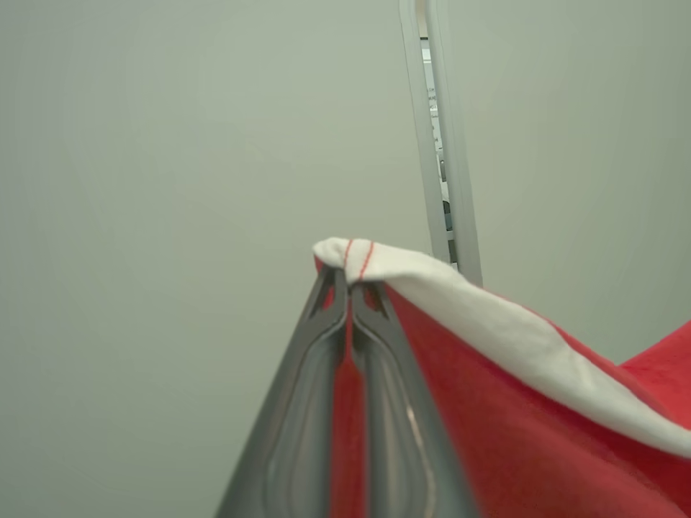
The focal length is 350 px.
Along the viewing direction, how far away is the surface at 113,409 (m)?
0.534 metres
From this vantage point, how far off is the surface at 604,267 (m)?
0.628 metres
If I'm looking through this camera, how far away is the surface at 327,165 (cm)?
57.5 centimetres
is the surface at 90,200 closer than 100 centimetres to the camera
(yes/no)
yes
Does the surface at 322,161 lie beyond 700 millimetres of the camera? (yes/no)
no
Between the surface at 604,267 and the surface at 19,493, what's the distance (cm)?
104.4 centimetres
